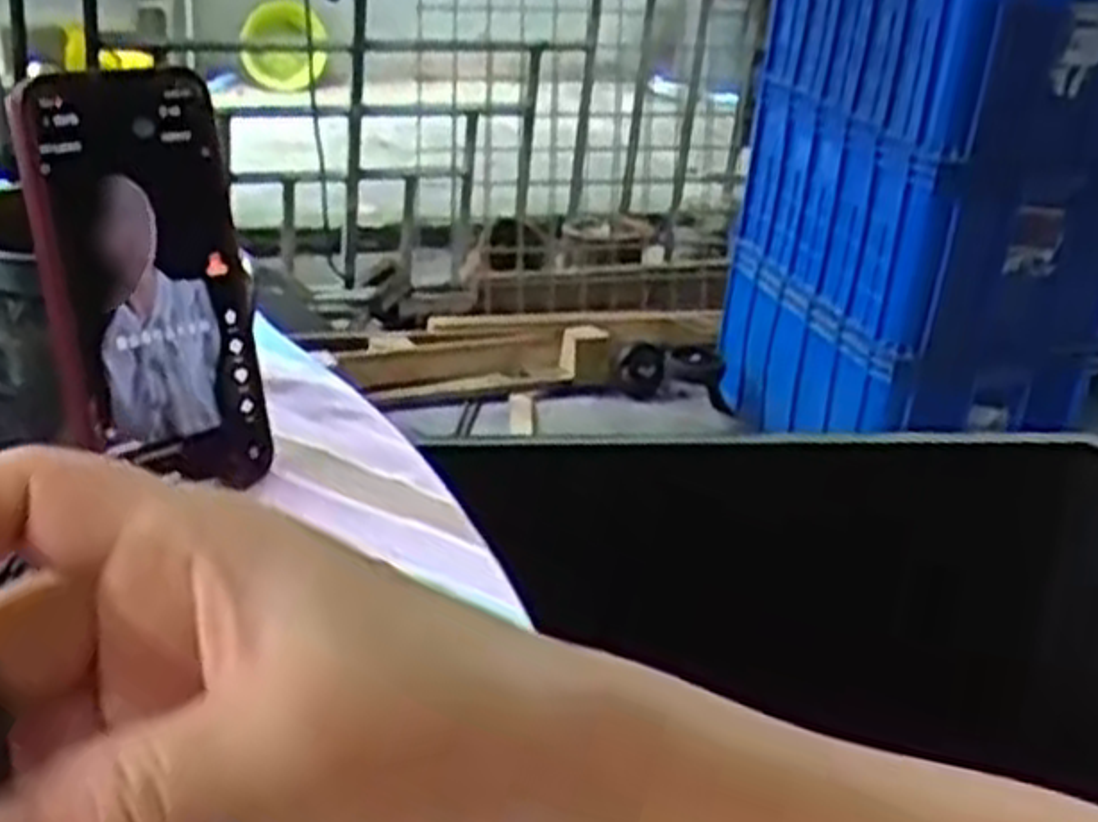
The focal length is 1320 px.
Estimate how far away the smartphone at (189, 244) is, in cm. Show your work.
Opposite edges: (108, 70), (181, 474)
Actual span across the line of sight ~ 14.9 cm
Span in pixels = sqrt((181 - 108)**2 + (474 - 70)**2) = 411 px
Distance from the camera = focal length * actual span / span in pixels = 1320 * 14.9 / 411 = 47.9 cm
